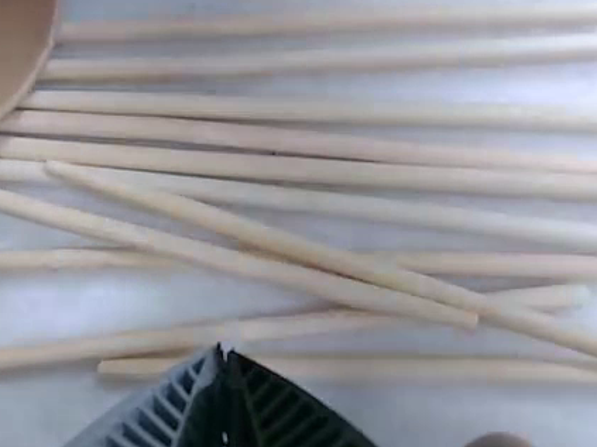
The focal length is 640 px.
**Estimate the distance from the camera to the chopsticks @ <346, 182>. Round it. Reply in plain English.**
About 15 centimeters.

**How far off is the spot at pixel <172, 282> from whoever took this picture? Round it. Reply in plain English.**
14 centimeters from the camera.

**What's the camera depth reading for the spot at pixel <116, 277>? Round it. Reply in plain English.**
I'd say 15 centimeters.

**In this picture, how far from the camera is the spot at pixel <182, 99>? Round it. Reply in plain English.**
Close to 15 centimeters.

